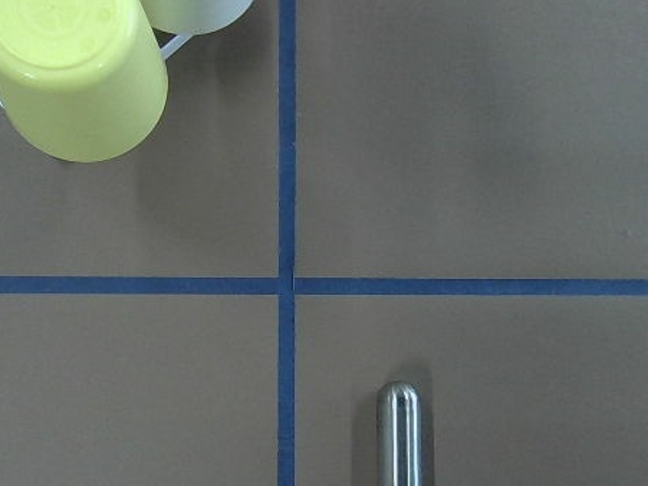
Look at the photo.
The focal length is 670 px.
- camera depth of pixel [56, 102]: 24 cm
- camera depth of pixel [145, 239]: 38 cm
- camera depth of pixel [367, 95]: 40 cm
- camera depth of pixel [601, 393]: 41 cm
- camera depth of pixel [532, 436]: 40 cm
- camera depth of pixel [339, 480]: 38 cm
